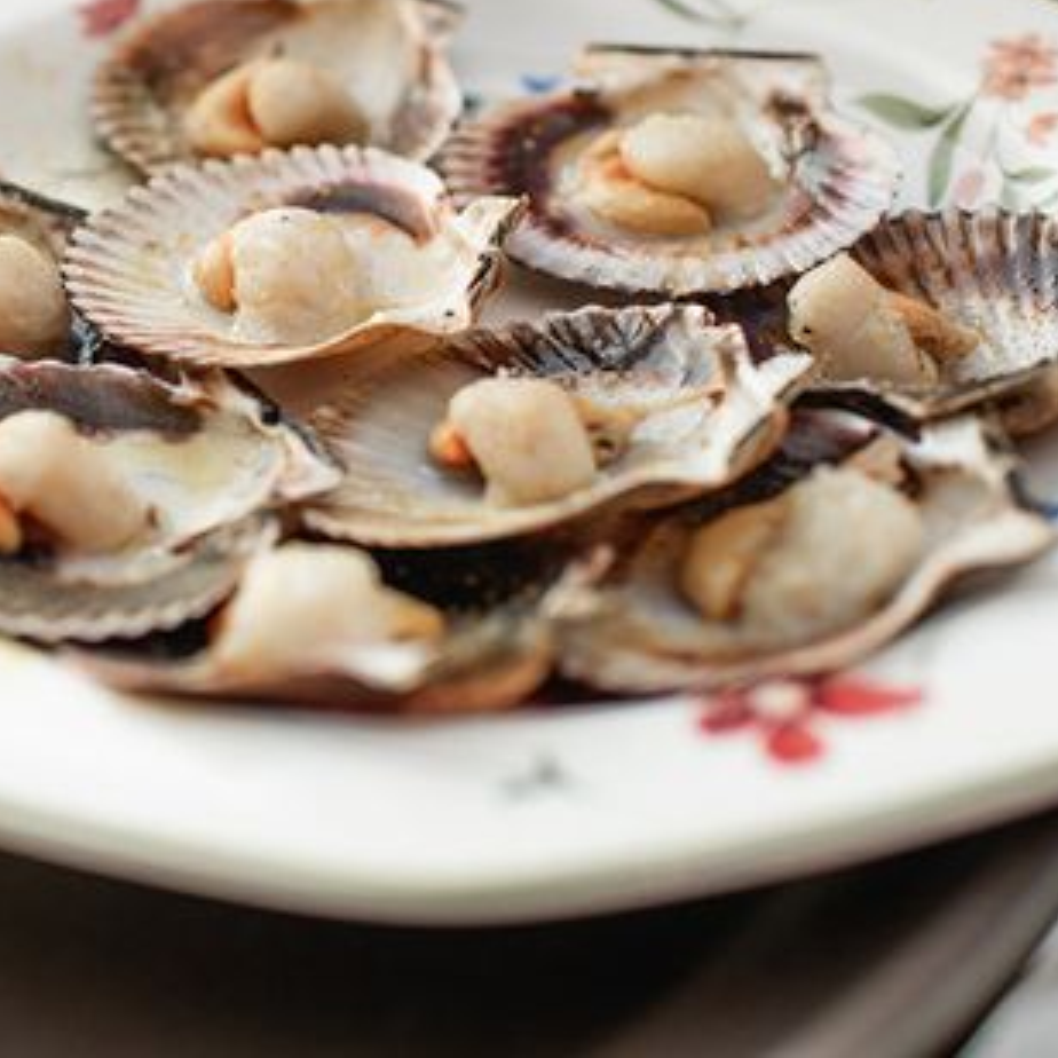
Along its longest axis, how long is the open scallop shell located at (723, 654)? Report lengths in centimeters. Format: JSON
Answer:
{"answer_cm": 7}
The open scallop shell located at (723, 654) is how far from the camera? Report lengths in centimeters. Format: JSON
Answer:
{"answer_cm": 53}
